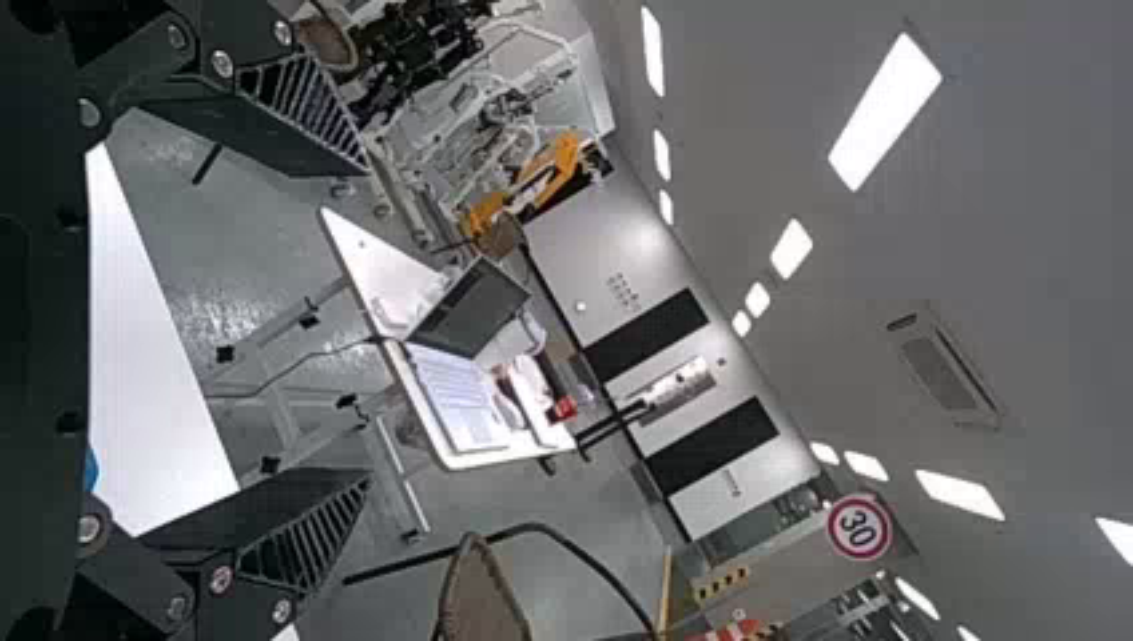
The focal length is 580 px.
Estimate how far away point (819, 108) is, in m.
3.512
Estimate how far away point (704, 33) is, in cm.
440.5
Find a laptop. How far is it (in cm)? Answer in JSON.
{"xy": [484, 297], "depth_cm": 128.0}
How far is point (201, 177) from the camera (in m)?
2.069
